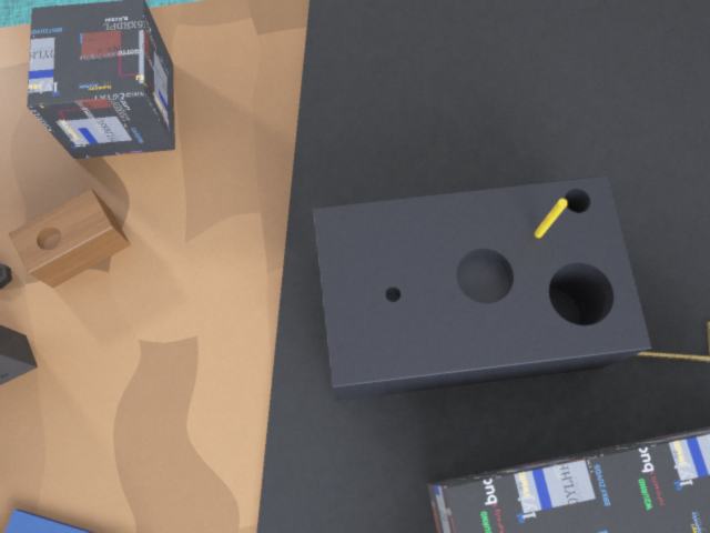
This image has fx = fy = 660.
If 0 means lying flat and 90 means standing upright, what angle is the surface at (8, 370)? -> Around 90°
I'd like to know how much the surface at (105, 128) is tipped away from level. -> Around 90°
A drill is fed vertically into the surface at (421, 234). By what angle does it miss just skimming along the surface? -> Around 90°
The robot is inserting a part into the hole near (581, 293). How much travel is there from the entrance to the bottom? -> Around 59 mm
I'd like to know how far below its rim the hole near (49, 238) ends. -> Around 3 mm
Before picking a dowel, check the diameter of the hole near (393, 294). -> Around 9 mm
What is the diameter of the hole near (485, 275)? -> Around 33 mm
